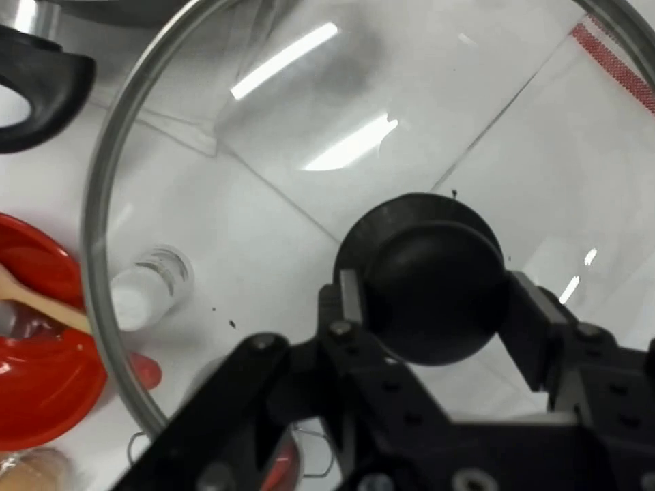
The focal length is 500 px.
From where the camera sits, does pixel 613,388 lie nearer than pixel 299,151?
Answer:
yes
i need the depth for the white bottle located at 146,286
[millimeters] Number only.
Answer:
287
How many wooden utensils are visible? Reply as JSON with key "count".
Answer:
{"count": 1}
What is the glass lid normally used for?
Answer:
It is used to cover a pot or pan while cooking.
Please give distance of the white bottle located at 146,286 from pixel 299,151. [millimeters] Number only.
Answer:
131
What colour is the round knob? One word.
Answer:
Black
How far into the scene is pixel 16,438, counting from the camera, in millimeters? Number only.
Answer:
350
